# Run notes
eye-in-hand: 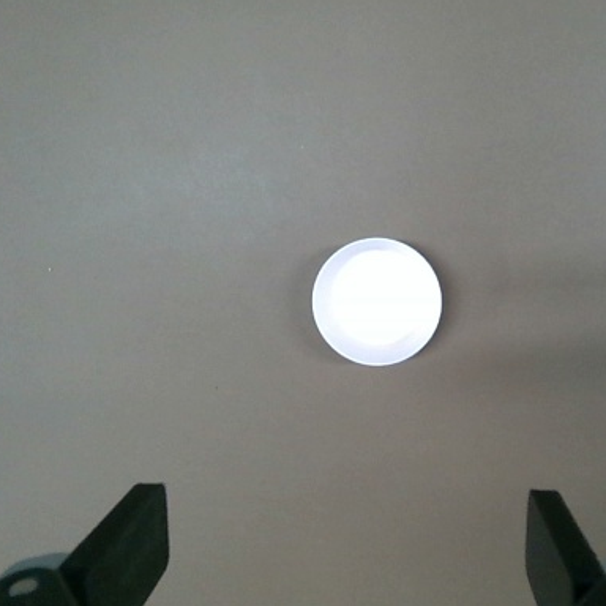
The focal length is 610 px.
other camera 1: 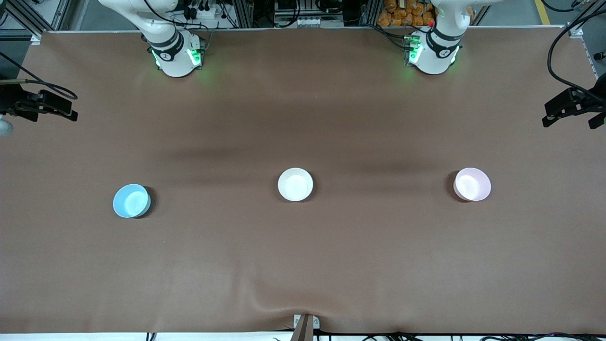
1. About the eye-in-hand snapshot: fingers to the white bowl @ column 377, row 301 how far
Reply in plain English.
The distance separating the white bowl @ column 377, row 301 from the fingertips is 44.3 centimeters.
